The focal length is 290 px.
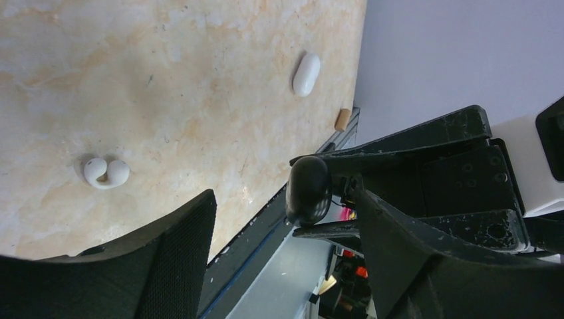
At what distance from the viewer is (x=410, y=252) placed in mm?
85

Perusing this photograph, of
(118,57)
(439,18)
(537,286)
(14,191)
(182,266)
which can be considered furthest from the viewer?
(439,18)

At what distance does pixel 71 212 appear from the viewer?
18.9 cm

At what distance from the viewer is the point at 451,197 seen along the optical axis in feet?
0.594

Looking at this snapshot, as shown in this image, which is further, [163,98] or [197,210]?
[163,98]

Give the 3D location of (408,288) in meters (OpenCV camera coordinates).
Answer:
(0.037, 0.039, 0.086)

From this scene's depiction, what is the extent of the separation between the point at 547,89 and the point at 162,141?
76.0 cm

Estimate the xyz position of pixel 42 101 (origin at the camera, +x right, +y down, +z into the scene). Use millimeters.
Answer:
(-137, -33, 159)

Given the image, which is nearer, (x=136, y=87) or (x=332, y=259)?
(x=136, y=87)

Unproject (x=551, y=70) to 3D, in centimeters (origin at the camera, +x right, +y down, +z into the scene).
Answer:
(54.5, -18.3, 58.5)

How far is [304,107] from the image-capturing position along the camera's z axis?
1.585ft

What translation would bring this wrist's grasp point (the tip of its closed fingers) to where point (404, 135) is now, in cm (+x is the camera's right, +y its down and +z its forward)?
(7.8, -3.5, 3.9)

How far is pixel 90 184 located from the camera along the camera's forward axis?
0.639 feet

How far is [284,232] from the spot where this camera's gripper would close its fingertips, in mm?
404

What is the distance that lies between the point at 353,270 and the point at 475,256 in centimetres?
608.4

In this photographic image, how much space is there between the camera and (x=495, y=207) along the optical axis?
164mm

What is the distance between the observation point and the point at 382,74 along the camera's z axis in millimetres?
755

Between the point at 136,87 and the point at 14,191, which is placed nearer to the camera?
the point at 14,191

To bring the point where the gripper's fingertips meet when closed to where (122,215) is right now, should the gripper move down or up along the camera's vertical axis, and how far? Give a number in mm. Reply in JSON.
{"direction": "down", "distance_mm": 25}

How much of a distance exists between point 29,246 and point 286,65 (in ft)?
1.074

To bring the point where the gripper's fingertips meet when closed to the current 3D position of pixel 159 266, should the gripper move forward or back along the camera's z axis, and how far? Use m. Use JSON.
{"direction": "back", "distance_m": 0.068}

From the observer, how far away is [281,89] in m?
0.401

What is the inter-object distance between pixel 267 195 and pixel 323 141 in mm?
228

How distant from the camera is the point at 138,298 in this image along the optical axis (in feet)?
0.229

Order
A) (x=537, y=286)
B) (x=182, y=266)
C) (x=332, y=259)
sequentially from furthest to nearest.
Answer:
(x=332, y=259), (x=182, y=266), (x=537, y=286)

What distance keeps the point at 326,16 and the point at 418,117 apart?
0.425 meters

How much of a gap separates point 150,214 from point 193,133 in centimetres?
8.2
